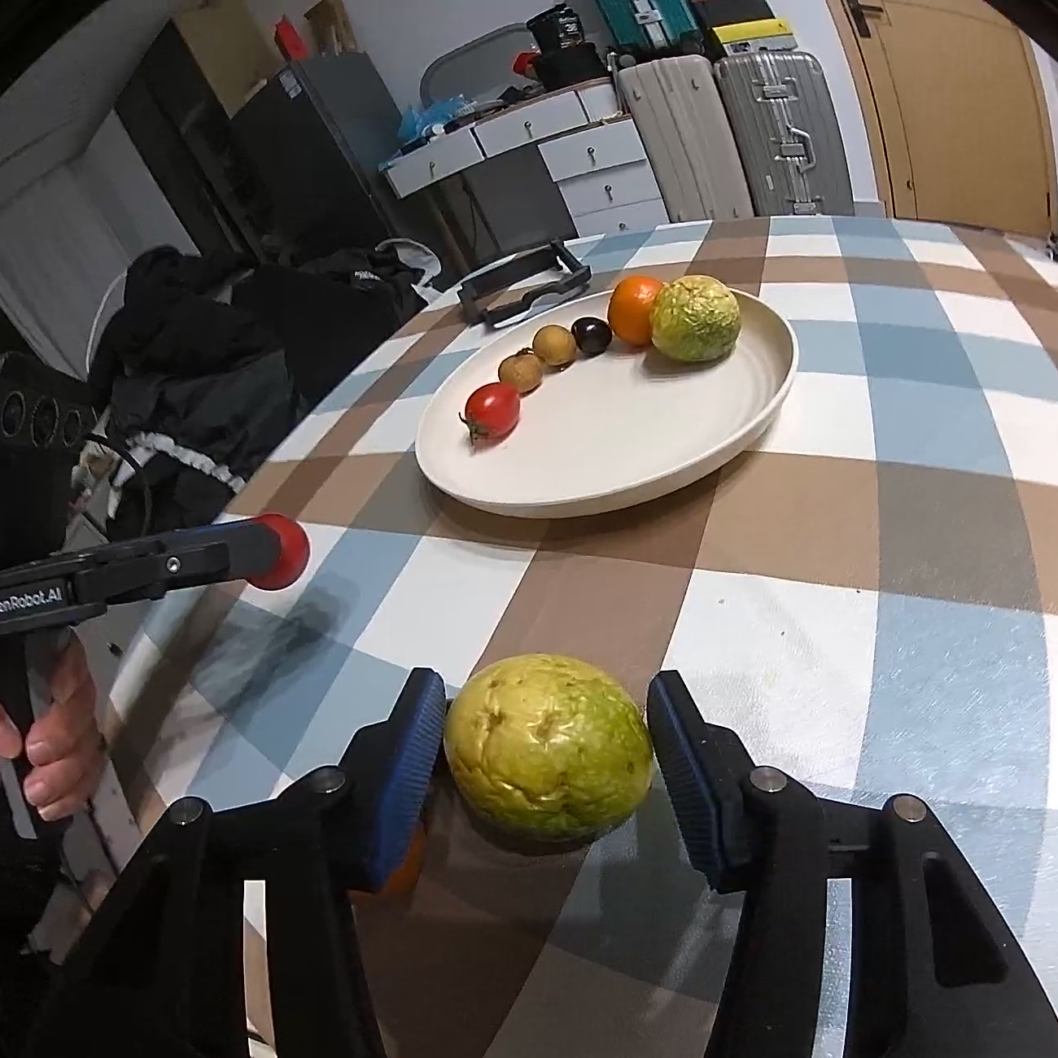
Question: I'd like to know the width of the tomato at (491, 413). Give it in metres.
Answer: 0.032 m

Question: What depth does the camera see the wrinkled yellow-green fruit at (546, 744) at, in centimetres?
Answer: 10.0 cm

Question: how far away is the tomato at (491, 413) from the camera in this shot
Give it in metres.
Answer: 0.244 m

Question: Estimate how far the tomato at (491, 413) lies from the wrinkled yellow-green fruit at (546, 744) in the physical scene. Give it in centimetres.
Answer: 18.6 cm

